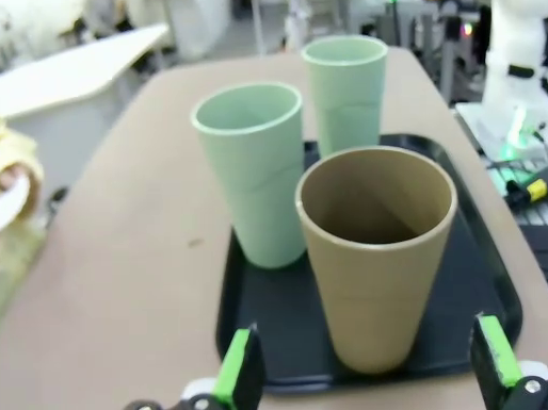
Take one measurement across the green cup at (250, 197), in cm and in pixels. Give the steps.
Physical span ≈ 17.0 cm
Edges: (245, 84), (253, 263)
Apparent span = √((253 - 245)² + (263 - 84)²) = 179 px
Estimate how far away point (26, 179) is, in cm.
37.4
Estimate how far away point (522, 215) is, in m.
0.617
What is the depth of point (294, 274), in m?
0.371
